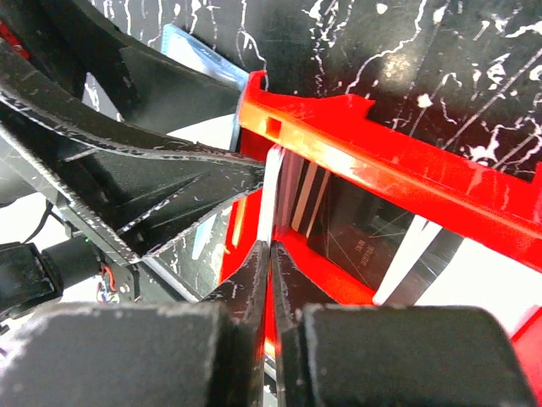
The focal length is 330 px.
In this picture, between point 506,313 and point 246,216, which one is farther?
point 246,216

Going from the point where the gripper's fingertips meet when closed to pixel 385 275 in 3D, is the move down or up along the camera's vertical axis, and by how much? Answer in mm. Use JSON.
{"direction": "down", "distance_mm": 21}

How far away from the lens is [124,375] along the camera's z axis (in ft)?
0.100

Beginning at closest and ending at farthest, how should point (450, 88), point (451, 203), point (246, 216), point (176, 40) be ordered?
point (451, 203), point (450, 88), point (246, 216), point (176, 40)

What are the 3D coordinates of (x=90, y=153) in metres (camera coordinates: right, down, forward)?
(-0.067, -0.020, 0.120)

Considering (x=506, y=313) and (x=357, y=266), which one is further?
(x=357, y=266)

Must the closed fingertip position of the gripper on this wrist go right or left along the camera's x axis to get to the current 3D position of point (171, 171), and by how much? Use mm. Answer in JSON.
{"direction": "left", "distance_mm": 44}

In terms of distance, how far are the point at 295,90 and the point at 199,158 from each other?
0.088m

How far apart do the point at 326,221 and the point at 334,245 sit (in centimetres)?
1.7

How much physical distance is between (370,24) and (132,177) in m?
0.135

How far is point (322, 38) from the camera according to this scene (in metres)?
0.180

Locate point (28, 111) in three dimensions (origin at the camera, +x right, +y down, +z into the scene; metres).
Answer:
(-0.073, -0.028, 0.097)

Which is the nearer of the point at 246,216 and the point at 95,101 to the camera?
the point at 246,216

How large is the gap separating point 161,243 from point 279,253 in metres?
0.068

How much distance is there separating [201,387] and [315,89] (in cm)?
18.6

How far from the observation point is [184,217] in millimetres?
169

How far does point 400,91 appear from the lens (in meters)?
0.165

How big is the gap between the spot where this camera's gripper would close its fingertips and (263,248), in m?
0.017

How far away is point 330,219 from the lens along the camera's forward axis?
21.1 centimetres

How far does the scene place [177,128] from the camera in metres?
0.222

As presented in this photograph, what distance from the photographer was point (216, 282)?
326mm

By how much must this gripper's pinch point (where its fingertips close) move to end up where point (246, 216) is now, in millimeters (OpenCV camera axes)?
(-15, -14, 50)

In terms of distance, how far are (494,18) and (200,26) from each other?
17.9 cm

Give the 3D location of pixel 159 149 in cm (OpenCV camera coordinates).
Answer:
(-4.6, -2.3, 13.3)

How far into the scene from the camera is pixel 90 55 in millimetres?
179

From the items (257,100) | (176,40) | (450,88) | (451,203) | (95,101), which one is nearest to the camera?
(451,203)

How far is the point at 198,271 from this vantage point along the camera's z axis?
34.0 cm
